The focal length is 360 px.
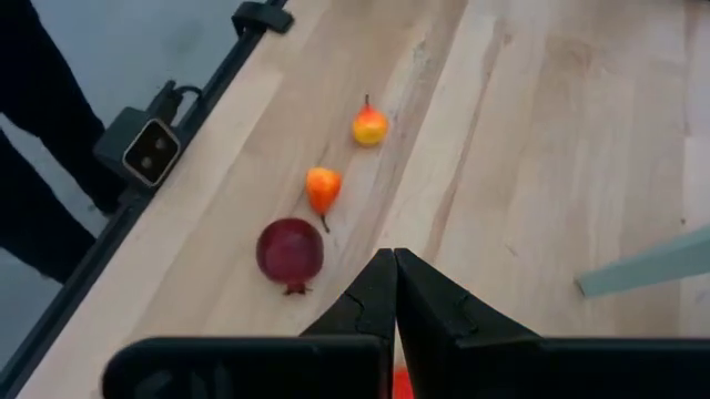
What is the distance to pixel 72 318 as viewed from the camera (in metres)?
0.259

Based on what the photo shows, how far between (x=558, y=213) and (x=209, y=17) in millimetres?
1634

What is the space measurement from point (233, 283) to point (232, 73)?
20.3 centimetres

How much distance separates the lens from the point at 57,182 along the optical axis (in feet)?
3.832

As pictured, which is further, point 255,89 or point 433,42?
point 433,42

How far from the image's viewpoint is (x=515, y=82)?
35.5 centimetres

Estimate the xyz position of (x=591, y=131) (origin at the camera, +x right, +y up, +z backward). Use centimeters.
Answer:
(22.3, 6.7, -33.6)

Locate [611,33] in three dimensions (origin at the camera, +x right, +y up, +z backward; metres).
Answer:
(0.279, 0.184, -0.387)

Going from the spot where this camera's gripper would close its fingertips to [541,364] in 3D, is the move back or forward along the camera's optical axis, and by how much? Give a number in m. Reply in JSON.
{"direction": "back", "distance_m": 0.075}

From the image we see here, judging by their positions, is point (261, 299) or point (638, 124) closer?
point (261, 299)

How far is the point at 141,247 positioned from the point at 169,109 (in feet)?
0.380

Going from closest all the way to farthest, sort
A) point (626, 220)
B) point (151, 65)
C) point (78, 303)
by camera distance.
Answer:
1. point (78, 303)
2. point (626, 220)
3. point (151, 65)

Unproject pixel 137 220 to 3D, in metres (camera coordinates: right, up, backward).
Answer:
(-0.178, -0.015, -0.288)

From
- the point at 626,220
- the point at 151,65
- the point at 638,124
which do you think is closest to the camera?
the point at 626,220

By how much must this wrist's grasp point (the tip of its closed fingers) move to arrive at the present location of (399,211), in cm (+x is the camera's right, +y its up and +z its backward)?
(2.5, 1.1, -19.0)

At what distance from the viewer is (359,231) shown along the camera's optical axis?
29.2cm

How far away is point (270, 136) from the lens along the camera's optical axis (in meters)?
0.321

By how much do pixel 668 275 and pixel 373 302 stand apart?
0.725 feet

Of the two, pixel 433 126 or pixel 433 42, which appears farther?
pixel 433 42

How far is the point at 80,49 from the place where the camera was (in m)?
1.406

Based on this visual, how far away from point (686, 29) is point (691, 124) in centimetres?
13.2

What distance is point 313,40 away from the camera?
0.367 metres

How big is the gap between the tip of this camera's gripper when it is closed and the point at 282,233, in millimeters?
147

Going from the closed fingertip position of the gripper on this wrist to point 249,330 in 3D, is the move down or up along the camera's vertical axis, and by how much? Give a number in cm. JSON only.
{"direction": "down", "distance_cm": 7.6}

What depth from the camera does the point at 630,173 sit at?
1.051 ft

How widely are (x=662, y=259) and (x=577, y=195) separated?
0.116 meters

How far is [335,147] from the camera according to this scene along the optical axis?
31.9cm
